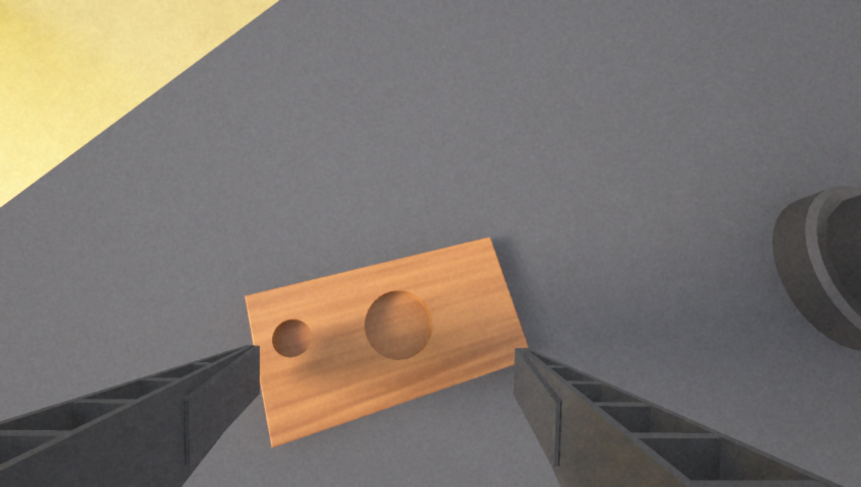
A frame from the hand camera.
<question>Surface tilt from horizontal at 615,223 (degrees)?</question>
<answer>0</answer>
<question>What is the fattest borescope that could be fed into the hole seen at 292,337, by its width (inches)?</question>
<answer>0.6</answer>
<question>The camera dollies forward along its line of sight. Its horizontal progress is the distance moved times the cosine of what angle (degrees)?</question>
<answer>69</answer>
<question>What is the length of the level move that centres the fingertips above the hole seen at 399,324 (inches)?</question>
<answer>0.7</answer>
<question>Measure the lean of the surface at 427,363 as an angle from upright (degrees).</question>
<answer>90</answer>
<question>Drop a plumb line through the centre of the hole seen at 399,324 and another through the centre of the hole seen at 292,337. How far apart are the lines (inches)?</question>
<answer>1.6</answer>
